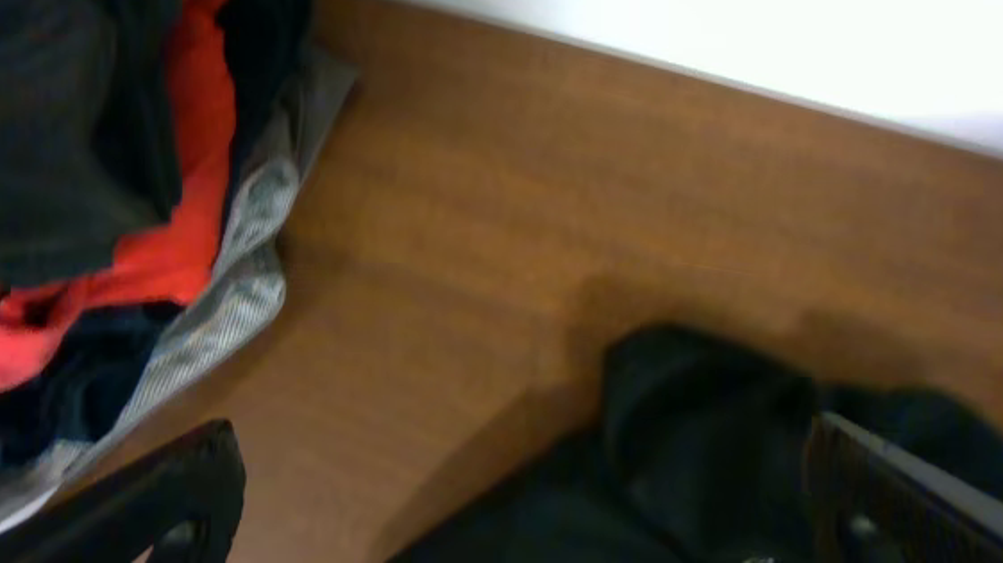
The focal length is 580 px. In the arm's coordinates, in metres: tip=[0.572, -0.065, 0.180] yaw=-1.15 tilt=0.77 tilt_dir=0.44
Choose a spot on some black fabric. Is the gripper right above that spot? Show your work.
Black fabric: pixel (67, 404)
Where the gripper would land: (532, 437)
Offset right in the picture ≈ -0.190 m
Offset up in the picture ≈ 0.011 m
Picture right, in the arm's axes = (cos(yaw), sin(yaw)) = (cos(-1.15), sin(-1.15)) = (0.408, -0.913)
Picture up, in the arm's axes = (-sin(yaw), cos(yaw)) = (0.913, 0.408)
Move = offset right * picture right + offset up * picture up = -0.190 * (0.408, -0.913) + 0.011 * (0.913, 0.408) = (-0.067, 0.178) m
Target = tip + move = (0.572, -0.065) + (-0.067, 0.178) = (0.505, 0.113) m
Length of the move = sqrt((-0.067)^2 + 0.178^2) = 0.190 m
Lined up (within 0.02 m)? 0.190 >= 0.02, so no
